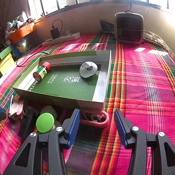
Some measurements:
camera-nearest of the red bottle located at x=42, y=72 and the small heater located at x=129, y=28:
the red bottle
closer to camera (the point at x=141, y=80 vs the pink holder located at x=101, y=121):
the pink holder located at x=101, y=121
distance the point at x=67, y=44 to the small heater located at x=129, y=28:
294mm
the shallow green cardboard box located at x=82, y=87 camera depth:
186mm
